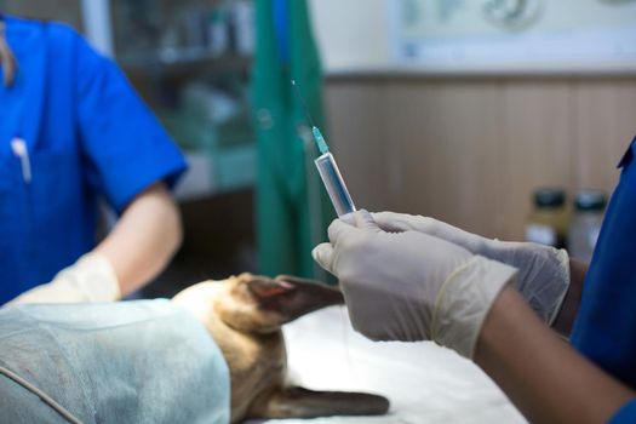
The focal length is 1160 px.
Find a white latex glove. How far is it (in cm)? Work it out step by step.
Position in the image: (410, 284)
Endpoints: (315, 250), (487, 310)
Apparent span = sqrt((487 - 315)**2 + (310 - 250)**2) = 182 px
True span ~ 15.3 cm
Depth = focal length * true span / apparent span = 1160 * 15.3 / 182 = 97.5 cm
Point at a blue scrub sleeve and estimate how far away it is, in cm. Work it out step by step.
Position in the image: (120, 132)
Endpoints: (78, 35), (144, 188)
Apparent span = sqrt((144 - 78)**2 + (188 - 35)**2) = 167 px
True span ~ 22.1 cm
Depth = focal length * true span / apparent span = 1160 * 22.1 / 167 = 153.5 cm
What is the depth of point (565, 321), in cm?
105.7
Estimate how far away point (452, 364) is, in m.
1.191
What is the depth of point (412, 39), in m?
1.859
